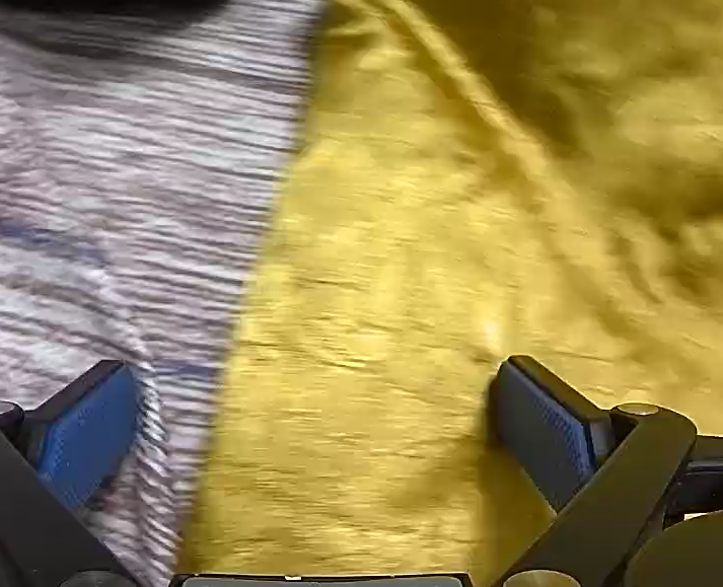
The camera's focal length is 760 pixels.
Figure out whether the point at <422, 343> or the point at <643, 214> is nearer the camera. the point at <422, 343>
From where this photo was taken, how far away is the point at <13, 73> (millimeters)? about 187mm
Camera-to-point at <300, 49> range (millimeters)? about 211mm
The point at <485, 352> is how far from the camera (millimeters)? about 159mm
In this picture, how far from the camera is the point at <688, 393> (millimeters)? about 172mm
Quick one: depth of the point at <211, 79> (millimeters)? about 201mm
